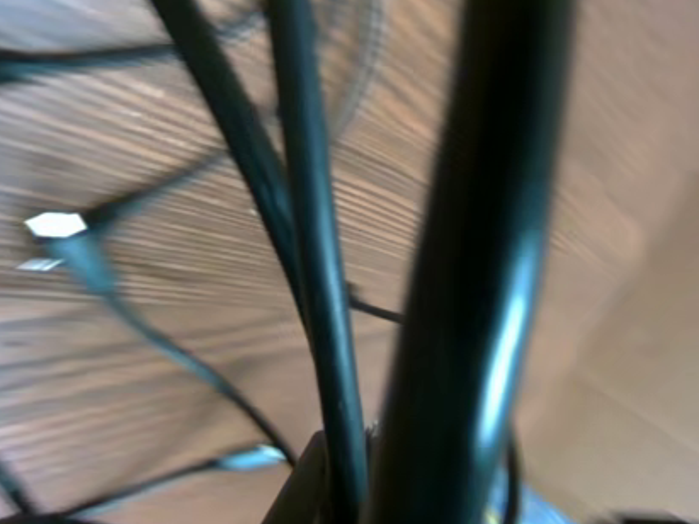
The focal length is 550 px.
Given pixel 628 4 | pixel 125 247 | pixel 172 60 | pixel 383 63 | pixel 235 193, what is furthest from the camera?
pixel 628 4

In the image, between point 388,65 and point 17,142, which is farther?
point 388,65

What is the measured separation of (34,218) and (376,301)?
0.700 ft

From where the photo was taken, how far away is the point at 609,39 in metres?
0.392

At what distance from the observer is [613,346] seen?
90.1cm

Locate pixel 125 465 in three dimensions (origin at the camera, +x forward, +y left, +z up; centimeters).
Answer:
(26.0, 10.5, -9.5)

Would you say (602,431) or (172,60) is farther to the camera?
(602,431)

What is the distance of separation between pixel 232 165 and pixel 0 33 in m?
0.088

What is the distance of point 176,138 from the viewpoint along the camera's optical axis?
192mm

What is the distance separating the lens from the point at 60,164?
0.169m

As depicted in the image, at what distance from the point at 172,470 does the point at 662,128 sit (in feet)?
1.920

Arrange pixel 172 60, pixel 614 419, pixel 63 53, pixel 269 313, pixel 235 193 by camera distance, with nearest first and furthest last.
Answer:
pixel 63 53 → pixel 172 60 → pixel 235 193 → pixel 269 313 → pixel 614 419

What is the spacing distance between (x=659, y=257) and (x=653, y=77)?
47.2cm

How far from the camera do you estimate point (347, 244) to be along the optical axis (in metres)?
0.295

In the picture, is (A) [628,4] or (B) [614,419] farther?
(B) [614,419]

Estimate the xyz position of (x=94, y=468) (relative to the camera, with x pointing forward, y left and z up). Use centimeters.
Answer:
(24.7, 11.4, -9.2)

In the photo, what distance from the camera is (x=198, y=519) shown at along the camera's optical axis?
33.2cm

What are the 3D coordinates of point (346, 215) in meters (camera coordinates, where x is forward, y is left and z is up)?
(0.281, 0.002, 0.024)

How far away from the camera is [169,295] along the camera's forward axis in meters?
0.226

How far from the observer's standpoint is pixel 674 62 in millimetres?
512

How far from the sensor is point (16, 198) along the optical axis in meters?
0.165

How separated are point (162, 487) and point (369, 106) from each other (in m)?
0.220

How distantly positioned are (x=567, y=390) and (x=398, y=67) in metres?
0.827
